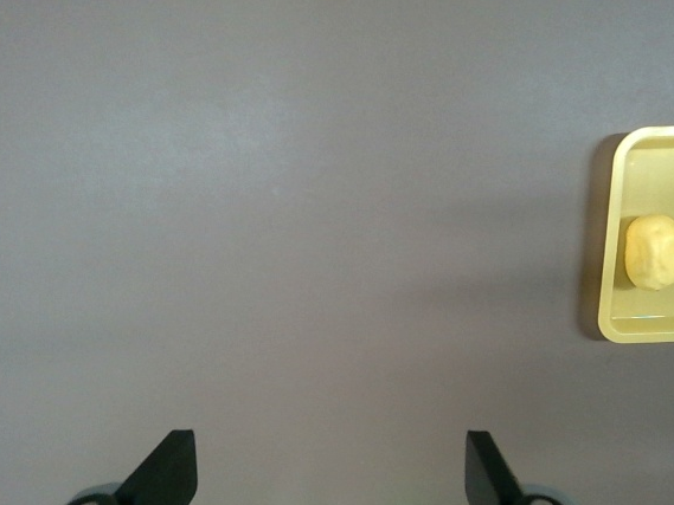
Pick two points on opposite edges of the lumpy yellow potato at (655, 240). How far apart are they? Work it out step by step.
Physical size ≈ 8.7 cm
Edges: (655, 215), (655, 289)
Size in the image = 289 - 215 = 74 px
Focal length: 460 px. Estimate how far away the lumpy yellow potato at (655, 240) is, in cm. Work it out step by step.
Depth = focal length * physical size / size in the image = 460 * 8.7 / 74 = 54.1 cm
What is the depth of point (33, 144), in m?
0.539
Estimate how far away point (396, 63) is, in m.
0.517
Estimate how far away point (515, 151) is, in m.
0.541
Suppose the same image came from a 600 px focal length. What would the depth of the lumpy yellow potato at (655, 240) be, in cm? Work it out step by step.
Depth = focal length * physical size / size in the image = 600 * 8.7 / 74 = 70.5 cm
